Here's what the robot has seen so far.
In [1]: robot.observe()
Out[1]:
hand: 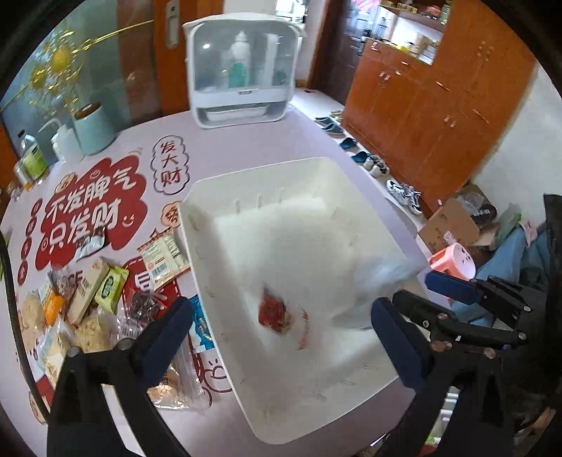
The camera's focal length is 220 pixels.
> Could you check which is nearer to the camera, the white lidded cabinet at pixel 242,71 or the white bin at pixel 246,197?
The white bin.
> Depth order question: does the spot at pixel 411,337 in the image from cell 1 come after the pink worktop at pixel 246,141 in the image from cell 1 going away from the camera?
No.
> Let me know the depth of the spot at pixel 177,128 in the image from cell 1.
Roughly 0.471 meters.
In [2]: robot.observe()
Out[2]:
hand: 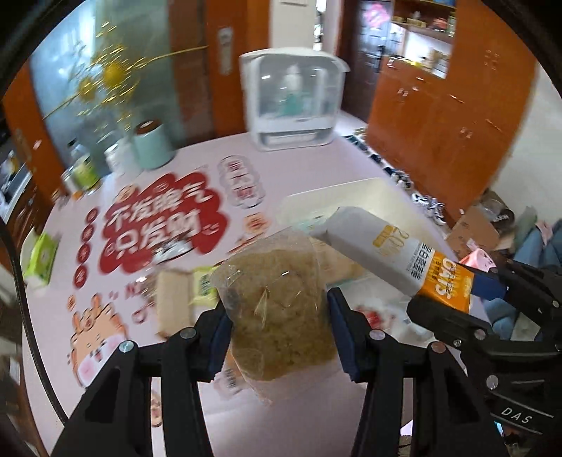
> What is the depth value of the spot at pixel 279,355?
Roughly 0.097 meters.
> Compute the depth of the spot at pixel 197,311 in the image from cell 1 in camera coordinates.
Roughly 0.235 meters.
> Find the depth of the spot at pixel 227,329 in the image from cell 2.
Roughly 0.092 meters.
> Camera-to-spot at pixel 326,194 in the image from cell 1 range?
Roughly 0.363 meters.
